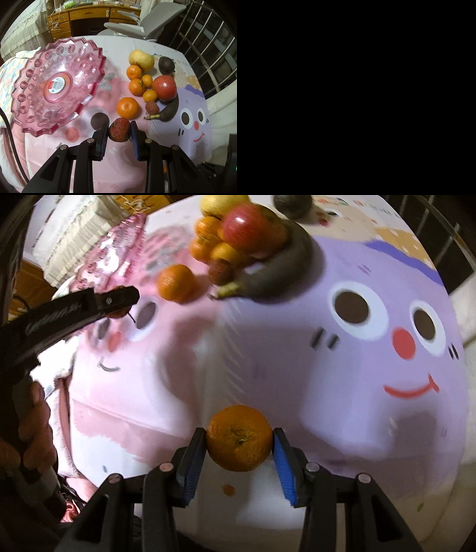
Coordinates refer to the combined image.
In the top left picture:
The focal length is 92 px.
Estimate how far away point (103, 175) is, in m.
0.144
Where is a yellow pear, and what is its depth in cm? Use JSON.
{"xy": [141, 60], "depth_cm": 20.9}
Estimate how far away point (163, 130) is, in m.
0.200
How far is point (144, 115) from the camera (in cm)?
21.0
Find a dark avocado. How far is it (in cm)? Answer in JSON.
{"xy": [166, 65], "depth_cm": 23.4}
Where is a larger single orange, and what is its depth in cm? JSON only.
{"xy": [127, 107], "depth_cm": 17.7}
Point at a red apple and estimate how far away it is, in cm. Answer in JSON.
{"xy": [164, 87], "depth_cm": 18.0}
